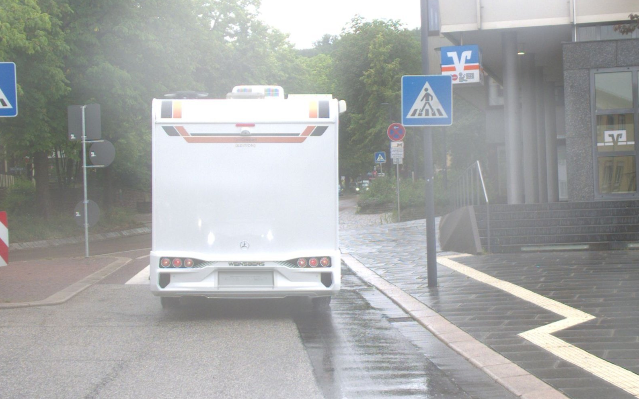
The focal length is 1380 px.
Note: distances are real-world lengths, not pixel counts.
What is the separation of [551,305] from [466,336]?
2.92m

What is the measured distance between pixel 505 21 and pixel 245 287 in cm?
2330

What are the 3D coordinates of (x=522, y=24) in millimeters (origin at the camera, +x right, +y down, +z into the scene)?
(5507, -4718, 37477)

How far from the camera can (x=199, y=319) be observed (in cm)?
1587

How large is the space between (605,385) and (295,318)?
662 cm

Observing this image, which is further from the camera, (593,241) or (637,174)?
(637,174)

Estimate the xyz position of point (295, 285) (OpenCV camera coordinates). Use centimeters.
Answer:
(-28, 98, 1586)

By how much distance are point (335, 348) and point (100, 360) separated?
13.1ft

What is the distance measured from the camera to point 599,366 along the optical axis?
444 inches

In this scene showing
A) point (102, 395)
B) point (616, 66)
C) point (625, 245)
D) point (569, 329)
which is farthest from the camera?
point (616, 66)

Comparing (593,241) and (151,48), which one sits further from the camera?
(151,48)

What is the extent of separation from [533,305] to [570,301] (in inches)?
24.6

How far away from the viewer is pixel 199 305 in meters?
15.7

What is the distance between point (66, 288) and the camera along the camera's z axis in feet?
69.4

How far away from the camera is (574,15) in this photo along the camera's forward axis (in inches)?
1463

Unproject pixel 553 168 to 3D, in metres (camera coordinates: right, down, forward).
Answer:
(8.04, -1.05, 47.30)

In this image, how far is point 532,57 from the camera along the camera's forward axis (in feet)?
145

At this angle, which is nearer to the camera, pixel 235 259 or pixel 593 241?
pixel 235 259

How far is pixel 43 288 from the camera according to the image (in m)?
20.9

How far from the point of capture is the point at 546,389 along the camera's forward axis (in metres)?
10.4

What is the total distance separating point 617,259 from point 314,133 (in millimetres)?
11971

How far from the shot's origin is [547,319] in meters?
15.3

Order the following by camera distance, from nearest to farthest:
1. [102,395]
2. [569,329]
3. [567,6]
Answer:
1. [102,395]
2. [569,329]
3. [567,6]
